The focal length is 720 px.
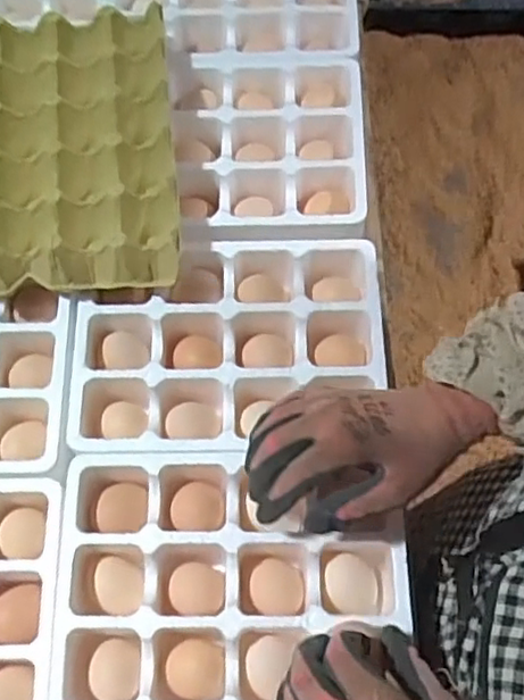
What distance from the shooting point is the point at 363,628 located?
1.518ft

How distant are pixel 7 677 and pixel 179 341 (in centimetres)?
29.3

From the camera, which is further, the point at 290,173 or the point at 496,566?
the point at 290,173

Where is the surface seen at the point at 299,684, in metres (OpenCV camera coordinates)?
(0.021, 0.187, 0.384)

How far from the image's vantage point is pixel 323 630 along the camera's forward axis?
1.521 ft

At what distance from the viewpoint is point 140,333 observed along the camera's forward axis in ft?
1.998

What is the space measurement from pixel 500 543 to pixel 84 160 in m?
0.452

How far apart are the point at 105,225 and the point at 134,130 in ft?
0.371

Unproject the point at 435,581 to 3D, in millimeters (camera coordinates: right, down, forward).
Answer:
(133, 177, 537)

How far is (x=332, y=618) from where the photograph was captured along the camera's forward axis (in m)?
0.468

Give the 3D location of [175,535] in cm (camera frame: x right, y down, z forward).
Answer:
(-6.1, 13.1, 49.2)

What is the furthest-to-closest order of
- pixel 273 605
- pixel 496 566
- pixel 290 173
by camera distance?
pixel 290 173, pixel 273 605, pixel 496 566

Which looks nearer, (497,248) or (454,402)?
(454,402)

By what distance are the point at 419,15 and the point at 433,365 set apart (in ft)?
6.850

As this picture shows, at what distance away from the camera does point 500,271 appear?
1761 millimetres

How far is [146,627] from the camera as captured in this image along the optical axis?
465mm

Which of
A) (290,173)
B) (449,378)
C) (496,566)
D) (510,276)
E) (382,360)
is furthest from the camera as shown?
(510,276)

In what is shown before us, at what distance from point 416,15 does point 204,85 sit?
1.754 metres

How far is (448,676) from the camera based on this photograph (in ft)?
1.399

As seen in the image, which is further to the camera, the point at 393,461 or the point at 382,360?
the point at 382,360

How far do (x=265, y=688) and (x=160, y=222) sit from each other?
1.214 ft

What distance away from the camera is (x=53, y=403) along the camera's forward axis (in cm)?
53.7

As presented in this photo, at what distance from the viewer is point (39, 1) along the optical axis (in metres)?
0.781
